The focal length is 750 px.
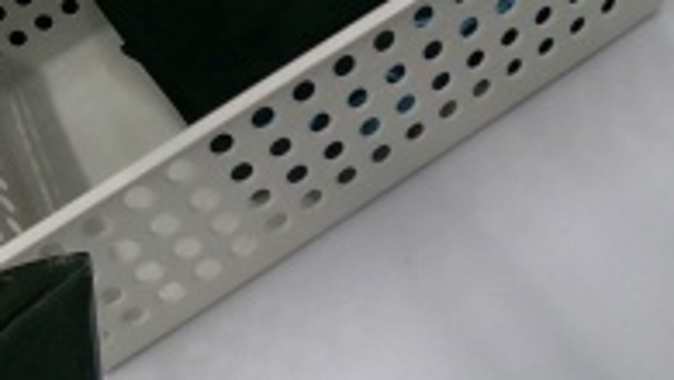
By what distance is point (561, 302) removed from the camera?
245 millimetres

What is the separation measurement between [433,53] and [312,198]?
6.8 cm

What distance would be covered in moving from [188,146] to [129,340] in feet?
0.305

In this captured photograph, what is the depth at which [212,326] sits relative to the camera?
0.283 m

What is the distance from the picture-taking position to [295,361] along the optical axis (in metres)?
0.264

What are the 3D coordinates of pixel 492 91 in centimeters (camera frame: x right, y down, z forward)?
(5.9, -3.7, 28.1)

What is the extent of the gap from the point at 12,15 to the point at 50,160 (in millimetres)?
76

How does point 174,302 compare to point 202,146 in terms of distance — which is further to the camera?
point 174,302

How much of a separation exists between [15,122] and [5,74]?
0.100 ft

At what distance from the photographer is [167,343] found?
0.935 feet

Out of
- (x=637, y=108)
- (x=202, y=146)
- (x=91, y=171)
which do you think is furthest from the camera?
(x=91, y=171)

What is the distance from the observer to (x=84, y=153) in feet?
1.171

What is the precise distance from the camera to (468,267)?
264 millimetres

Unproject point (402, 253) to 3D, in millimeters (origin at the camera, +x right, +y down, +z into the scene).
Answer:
(24, 24, 275)

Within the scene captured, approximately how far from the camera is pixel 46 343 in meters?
0.077

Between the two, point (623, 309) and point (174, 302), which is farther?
point (174, 302)

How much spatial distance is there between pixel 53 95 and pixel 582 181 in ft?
0.861

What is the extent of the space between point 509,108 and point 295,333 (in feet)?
0.395

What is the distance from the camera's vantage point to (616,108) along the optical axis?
28.2 cm

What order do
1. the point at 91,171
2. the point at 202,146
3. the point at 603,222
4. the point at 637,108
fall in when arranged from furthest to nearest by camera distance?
the point at 91,171, the point at 637,108, the point at 603,222, the point at 202,146

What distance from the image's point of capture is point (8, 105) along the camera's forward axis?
1.266 feet

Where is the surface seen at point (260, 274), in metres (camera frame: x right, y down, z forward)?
(-0.029, 0.033, 0.289)

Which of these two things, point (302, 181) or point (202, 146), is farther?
point (302, 181)
